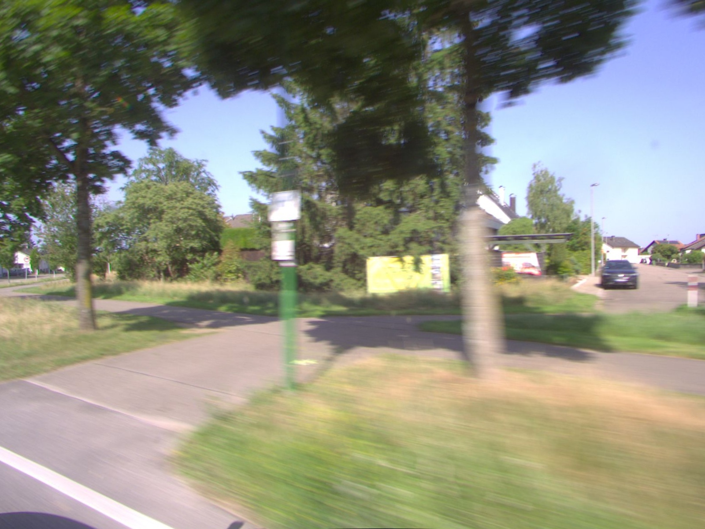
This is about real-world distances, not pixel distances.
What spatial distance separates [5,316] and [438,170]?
1079cm

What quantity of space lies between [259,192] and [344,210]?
14.4 ft

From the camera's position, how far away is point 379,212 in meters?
20.2

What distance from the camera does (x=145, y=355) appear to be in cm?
718

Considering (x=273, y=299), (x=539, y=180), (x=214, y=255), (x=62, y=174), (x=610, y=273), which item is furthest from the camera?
(x=539, y=180)

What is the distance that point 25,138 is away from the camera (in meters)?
6.85

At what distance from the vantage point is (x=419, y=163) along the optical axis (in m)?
5.69

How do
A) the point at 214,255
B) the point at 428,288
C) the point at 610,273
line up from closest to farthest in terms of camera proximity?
1. the point at 428,288
2. the point at 610,273
3. the point at 214,255

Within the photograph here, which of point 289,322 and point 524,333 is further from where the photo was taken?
point 524,333

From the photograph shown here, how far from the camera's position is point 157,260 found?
2917cm

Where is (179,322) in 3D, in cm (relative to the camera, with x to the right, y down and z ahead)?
(-401, 130, 1036)

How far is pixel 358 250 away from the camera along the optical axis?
19.3 meters

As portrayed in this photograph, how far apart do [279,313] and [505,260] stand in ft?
43.3

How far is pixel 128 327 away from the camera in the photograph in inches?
362

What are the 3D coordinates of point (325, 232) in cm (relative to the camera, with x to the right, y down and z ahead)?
(-127, -151, 2134)

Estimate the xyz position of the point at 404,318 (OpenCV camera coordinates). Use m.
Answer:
(1.37, 1.36, 11.27)

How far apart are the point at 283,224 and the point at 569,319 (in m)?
6.97

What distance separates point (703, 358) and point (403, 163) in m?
5.19

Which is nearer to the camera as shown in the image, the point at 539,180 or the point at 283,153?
the point at 283,153

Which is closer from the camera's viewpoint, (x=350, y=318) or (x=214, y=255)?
(x=350, y=318)

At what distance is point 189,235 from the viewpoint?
31049 mm

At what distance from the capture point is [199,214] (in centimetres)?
2959

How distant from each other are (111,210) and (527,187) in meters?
37.2
